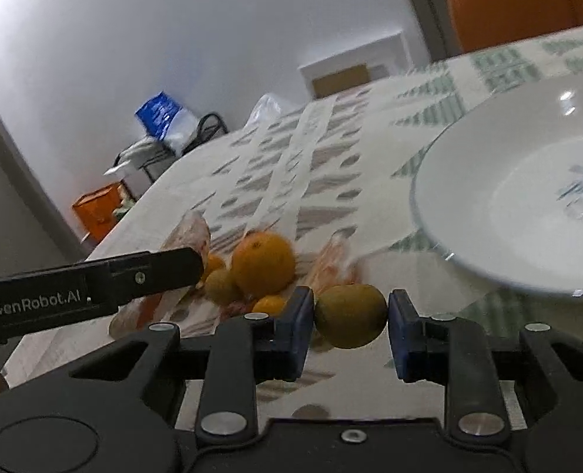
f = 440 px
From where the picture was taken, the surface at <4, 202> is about 2.4m away.
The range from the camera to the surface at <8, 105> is 2.4m.
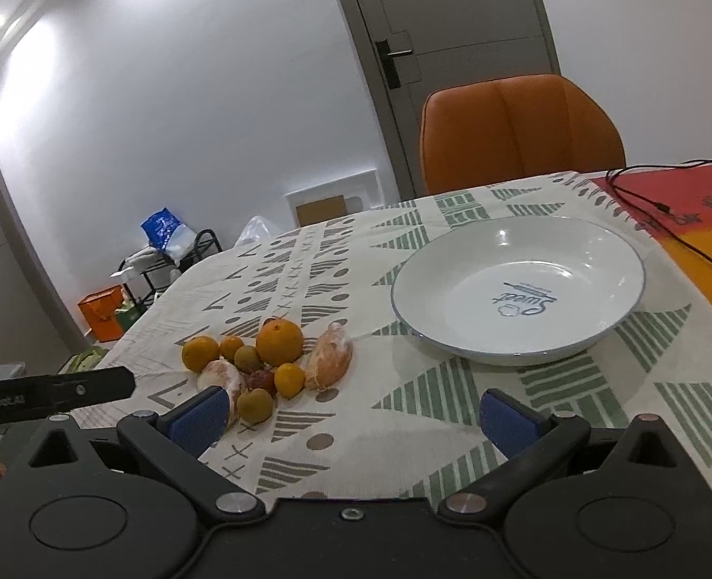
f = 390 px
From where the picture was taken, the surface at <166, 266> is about 2.0m away.
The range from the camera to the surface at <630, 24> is 0.7m.
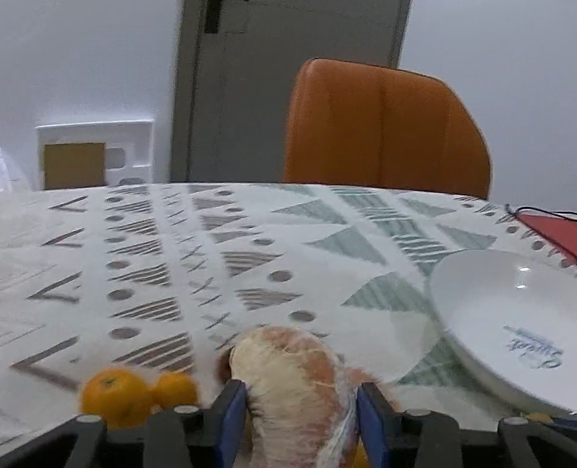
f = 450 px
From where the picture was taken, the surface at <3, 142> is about 1.4m away.
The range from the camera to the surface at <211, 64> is 1.6m.
